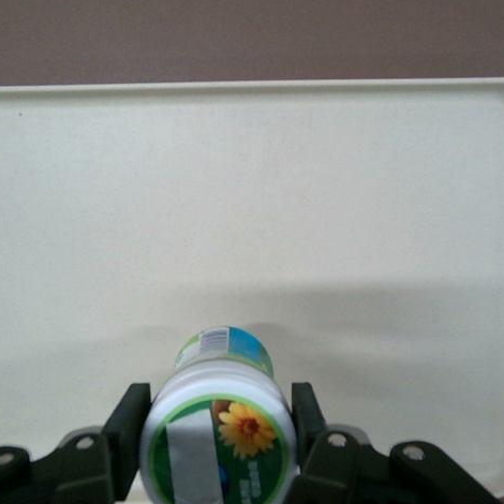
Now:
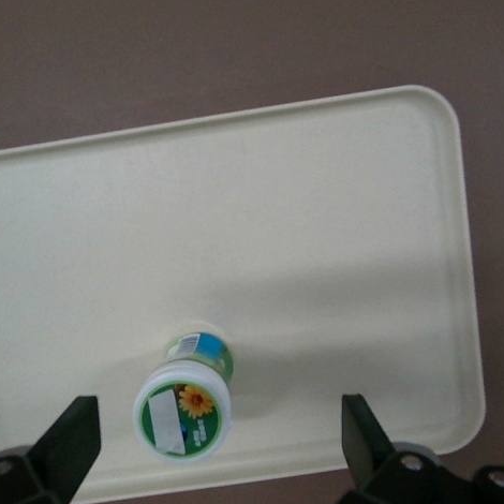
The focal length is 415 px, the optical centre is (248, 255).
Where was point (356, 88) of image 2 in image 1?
[446, 74]
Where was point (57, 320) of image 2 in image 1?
[68, 291]
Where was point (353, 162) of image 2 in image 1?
[430, 157]
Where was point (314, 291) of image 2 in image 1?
[366, 296]
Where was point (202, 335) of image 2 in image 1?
[231, 329]
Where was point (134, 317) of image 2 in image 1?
[157, 300]
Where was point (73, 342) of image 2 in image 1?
[83, 319]
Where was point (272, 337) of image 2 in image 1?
[311, 342]
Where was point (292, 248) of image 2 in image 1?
[348, 244]
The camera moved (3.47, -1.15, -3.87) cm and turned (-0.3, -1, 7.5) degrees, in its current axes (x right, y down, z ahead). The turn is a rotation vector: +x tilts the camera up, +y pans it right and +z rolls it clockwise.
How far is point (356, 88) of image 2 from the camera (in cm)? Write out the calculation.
Match in image 1: (446, 74)
Lens distortion: small
Without the rotation = (446, 74) rotated by (0.3, 1, -7.5) degrees = (430, 45)
Disparity in x = 430 - 356 = 74 px
Pixels from centre = 430 - 248 = 182 px
Depth = (focal length · move right - pixels from centre · move ahead) / disparity = (415 · 3.47 - 182 · (-3.87)) / 74 = (1440.05 - (-704.34)) / 74 = 2144.39 / 74 = 29.0 cm
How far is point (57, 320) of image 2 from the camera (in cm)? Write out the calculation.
Match in image 1: (68, 291)
Lens distortion: small
Without the rotation = (68, 291) rotated by (0.3, 1, -7.5) degrees = (83, 311)
Disparity in x = 83 - 57 = 26 px
Pixels from centre = 83 - 248 = -165 px
Depth = (focal length · move right - pixels from centre · move ahead) / disparity = (415 · 3.47 - (-165) · (-3.87)) / 26 = (1440.05 - 638.55) / 26 = 801.5 / 26 = 30.8 cm
